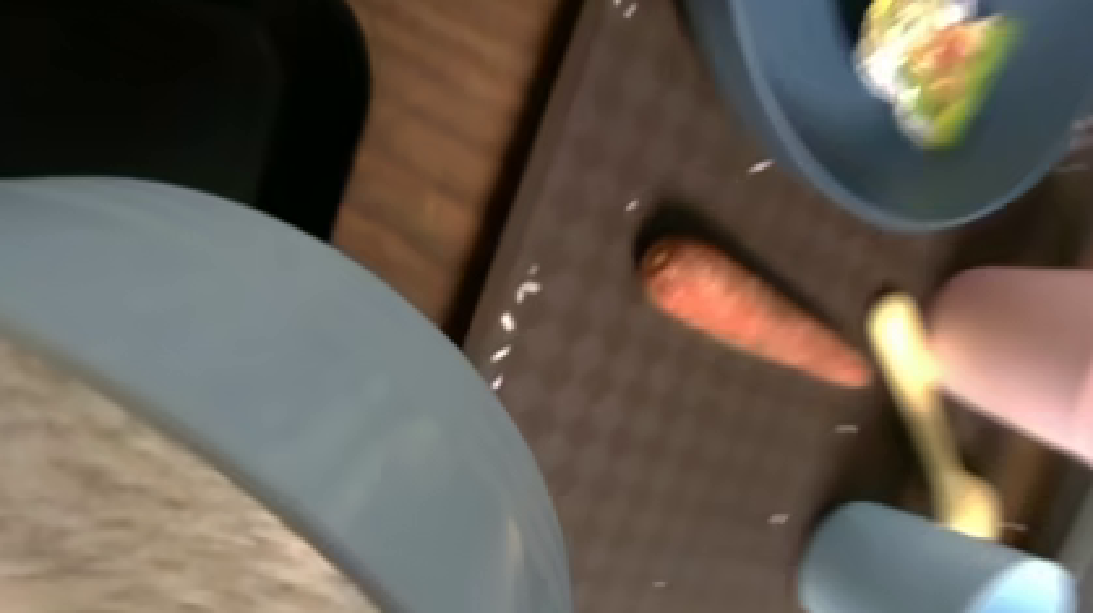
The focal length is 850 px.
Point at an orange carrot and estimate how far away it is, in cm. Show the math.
Location: (708, 290)
Edge pixels: (741, 349), (772, 288)
Size in pixels = sqrt((772 - 741)^2 + (349 - 288)^2) = 68 px
True size ≈ 2.3 cm
Distance from the camera = focal length * true size / size in pixels = 850 * 2.3 / 68 = 28.7 cm
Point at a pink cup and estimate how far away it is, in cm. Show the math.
Location: (1073, 345)
Edge pixels: (1067, 452), (1077, 270)
Size in pixels = sqrt((1077 - 1067)^2 + (452 - 270)^2) = 182 px
True size ≈ 7.0 cm
Distance from the camera = focal length * true size / size in pixels = 850 * 7.0 / 182 = 32.7 cm
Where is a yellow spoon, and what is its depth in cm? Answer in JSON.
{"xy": [969, 499], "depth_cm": 39.7}
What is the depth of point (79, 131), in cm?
19.8
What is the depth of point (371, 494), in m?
0.061
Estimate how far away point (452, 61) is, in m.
0.241
